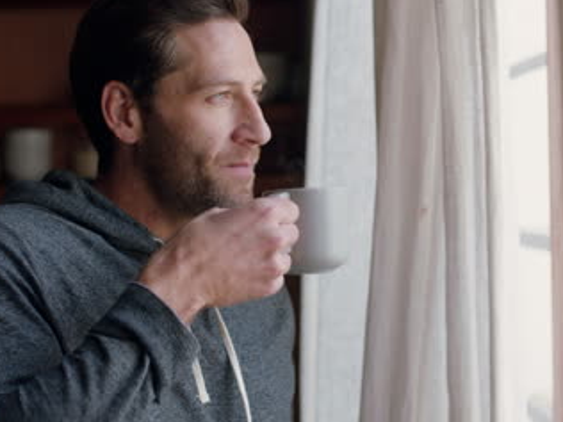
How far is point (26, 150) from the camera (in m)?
2.719
